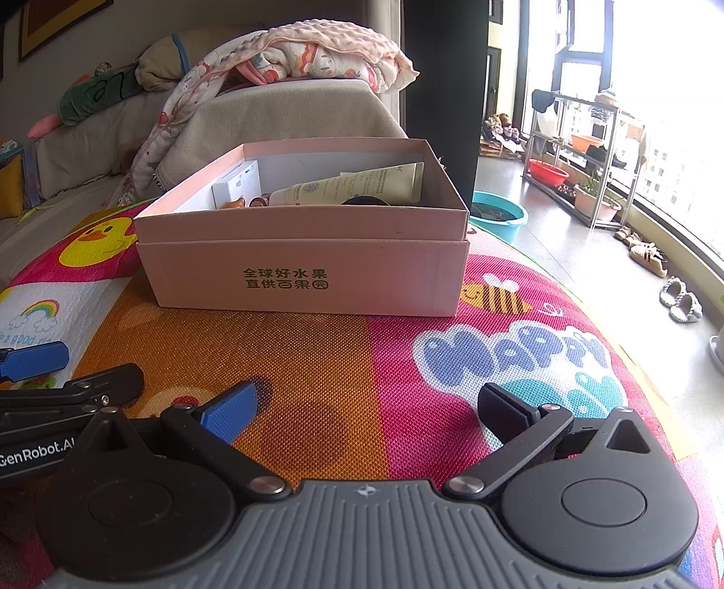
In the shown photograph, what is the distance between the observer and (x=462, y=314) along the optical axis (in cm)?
20.3

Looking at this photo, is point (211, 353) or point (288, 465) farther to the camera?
point (211, 353)

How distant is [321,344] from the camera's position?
0.18 m

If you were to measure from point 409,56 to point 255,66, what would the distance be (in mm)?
540

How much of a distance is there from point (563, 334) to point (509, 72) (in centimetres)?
386.2

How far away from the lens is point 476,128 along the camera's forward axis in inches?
36.07

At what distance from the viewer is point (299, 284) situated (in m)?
0.19

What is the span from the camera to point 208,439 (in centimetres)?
7.0

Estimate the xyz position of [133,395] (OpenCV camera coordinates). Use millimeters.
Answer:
(-122, 47, 142)

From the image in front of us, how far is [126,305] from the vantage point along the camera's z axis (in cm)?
21.0

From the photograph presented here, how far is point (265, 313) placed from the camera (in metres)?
0.20

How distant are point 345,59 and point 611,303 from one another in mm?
1327

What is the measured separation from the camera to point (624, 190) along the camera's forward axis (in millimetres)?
1577

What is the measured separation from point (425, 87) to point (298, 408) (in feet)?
3.03

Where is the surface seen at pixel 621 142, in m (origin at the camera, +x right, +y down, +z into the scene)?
(1.537, -0.979, 1.426)

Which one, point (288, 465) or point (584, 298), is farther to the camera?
point (584, 298)

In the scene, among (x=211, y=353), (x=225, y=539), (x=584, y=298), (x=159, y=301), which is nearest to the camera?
(x=225, y=539)

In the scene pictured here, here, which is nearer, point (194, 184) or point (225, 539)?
point (225, 539)

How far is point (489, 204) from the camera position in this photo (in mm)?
1484

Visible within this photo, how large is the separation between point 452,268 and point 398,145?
0.20 meters

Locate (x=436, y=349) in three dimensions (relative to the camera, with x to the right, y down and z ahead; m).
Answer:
(0.038, 0.024, 0.181)

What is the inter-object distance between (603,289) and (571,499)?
1537mm

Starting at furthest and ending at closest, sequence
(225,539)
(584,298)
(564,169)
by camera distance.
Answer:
1. (564,169)
2. (584,298)
3. (225,539)
